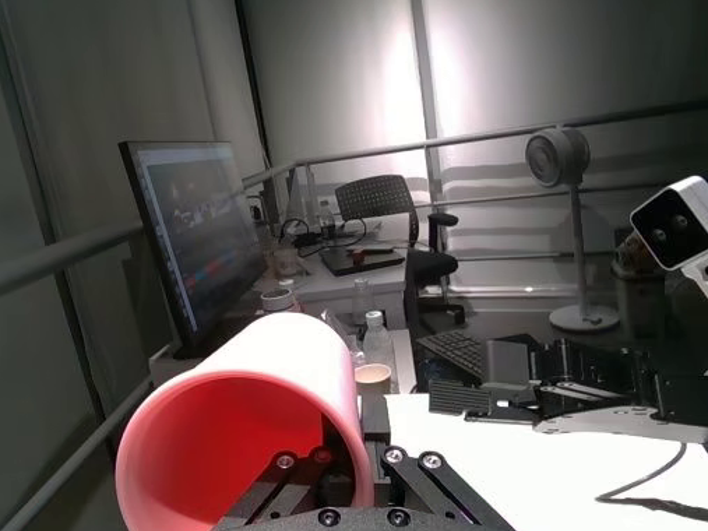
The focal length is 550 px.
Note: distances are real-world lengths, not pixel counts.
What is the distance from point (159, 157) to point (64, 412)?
2.054 feet

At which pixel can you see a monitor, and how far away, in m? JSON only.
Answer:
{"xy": [193, 238], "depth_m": 1.042}

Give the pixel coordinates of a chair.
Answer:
(387, 208)

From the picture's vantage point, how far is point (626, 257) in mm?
2436

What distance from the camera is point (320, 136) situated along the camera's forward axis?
3.020m

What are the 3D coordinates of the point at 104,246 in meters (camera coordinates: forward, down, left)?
(1.033, -0.036, 0.484)

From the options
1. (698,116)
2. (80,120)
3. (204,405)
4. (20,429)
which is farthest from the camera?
(698,116)

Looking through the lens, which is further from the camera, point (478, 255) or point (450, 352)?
point (478, 255)

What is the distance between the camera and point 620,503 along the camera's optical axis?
0.475 meters

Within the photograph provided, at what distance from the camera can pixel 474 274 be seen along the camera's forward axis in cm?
310.1

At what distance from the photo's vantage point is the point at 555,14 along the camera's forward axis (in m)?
2.602

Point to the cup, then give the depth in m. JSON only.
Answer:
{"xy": [231, 438], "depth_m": 0.197}

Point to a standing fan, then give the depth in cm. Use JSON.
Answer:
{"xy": [560, 158], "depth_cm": 237.4}

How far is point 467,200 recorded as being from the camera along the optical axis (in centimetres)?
297.0

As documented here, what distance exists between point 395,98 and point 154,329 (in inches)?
79.12

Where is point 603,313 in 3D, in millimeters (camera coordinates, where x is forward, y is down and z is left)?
(2734, 235, -1220)

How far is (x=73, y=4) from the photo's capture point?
135.7 cm

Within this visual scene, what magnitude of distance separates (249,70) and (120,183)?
1.691 metres

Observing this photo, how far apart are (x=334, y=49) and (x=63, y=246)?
2271mm

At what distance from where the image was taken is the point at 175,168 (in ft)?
3.355

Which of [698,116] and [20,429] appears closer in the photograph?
[20,429]
